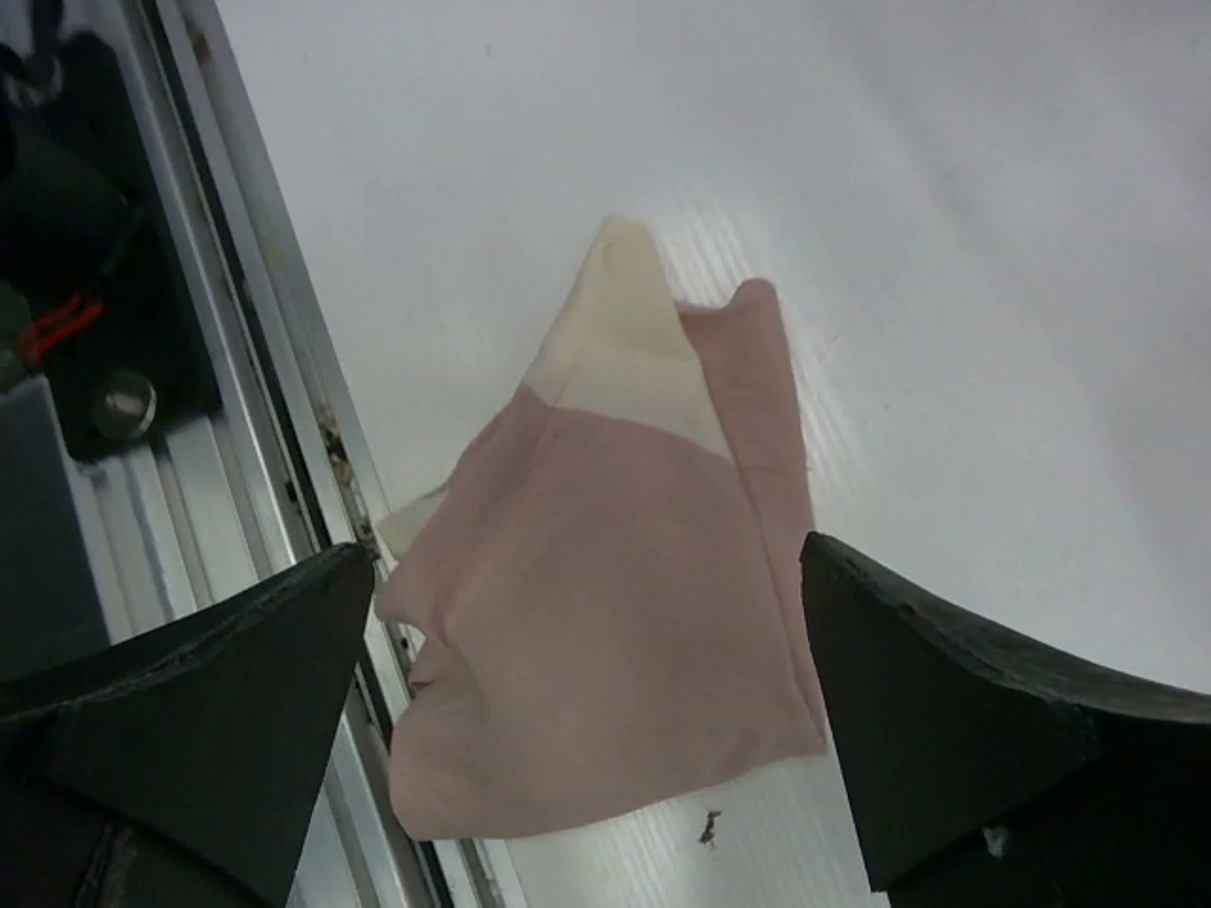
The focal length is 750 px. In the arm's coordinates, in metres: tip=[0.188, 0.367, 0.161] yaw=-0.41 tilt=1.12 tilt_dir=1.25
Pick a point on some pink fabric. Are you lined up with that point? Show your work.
Pink fabric: pixel (606, 625)
Where the gripper would land if it went straight down: (660, 593)
Offset right in the picture ≈ -0.020 m
Offset up in the picture ≈ -0.011 m
Picture right, in the arm's axes = (cos(yaw), sin(yaw)) = (cos(-0.41), sin(-0.41)) = (0.917, -0.399)
Picture up, in the arm's axes = (-sin(yaw), cos(yaw)) = (0.399, 0.917)
Move = offset right × picture right + offset up × picture up = -0.020 × (0.917, -0.399) + (-0.011) × (0.399, 0.917) = (-0.023, -0.002) m
Goal = tip + move = (0.188, 0.367) + (-0.023, -0.002) = (0.165, 0.365) m
Distance to move = √((-0.023)² + (-0.002)²) = 0.023 m
Lined up (within 0.02 m)? 0.023 ≥ 0.02, so no
